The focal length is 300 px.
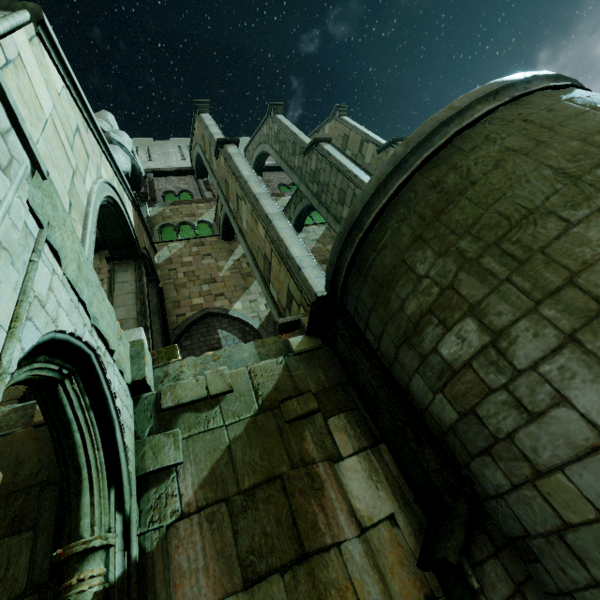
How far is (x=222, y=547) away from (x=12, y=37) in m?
5.73

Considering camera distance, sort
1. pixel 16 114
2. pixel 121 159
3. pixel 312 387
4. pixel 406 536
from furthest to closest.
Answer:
pixel 121 159 → pixel 312 387 → pixel 406 536 → pixel 16 114

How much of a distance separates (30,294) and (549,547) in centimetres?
491

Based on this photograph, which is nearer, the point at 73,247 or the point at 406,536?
the point at 73,247

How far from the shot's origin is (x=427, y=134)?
415 centimetres

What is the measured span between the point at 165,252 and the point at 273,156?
8.87m

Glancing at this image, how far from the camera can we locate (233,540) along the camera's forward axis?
3.58 metres

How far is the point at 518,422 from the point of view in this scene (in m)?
2.92

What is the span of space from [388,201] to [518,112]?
1862mm

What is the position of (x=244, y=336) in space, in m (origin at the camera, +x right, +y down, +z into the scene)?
(-2.30, 1.49, 12.37)

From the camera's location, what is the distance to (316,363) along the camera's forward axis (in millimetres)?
5488

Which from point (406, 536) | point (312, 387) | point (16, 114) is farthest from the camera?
point (312, 387)

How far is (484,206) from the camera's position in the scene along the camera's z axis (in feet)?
11.4

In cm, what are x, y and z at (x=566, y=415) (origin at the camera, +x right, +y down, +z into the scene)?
(234, 101, 263)

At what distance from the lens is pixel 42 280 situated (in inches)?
94.3

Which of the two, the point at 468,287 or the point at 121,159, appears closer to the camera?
the point at 468,287

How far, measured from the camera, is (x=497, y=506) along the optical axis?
331cm

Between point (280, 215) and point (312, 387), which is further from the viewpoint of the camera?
point (280, 215)

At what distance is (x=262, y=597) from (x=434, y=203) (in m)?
5.01

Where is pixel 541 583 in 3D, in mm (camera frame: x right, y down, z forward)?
(2428, 2853, 3018)

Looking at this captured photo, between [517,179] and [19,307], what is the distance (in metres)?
4.70

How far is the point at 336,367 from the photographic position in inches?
215

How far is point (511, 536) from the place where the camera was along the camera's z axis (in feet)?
10.6
